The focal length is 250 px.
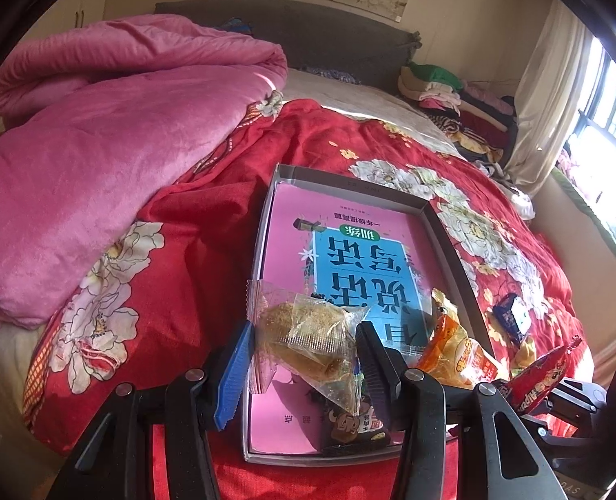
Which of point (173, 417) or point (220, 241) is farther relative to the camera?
point (220, 241)

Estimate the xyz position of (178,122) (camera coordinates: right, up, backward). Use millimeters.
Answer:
(-168, 169, -267)

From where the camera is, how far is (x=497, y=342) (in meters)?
0.22

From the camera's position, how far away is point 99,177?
0.16m

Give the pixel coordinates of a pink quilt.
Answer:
[88,125]

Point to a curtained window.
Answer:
(598, 117)

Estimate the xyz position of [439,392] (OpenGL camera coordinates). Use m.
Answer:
(0.042, -0.044, -0.062)

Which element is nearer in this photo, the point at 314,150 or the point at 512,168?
the point at 314,150

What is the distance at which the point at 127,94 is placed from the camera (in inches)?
10.31

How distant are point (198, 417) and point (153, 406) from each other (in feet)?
0.06

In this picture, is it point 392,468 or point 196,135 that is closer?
point 392,468

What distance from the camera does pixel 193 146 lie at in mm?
291

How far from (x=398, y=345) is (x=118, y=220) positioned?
0.28m

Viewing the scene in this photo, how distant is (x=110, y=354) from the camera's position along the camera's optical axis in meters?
0.14

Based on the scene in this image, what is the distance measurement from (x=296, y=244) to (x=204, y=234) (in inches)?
3.77

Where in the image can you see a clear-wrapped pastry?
(309, 337)

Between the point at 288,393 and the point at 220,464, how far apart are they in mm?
71

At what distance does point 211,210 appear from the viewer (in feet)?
0.79

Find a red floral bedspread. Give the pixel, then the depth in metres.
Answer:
[182,210], 0.234 metres

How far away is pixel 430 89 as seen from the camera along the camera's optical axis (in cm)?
128.9

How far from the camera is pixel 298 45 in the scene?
4.638 feet

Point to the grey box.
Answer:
[353, 184]
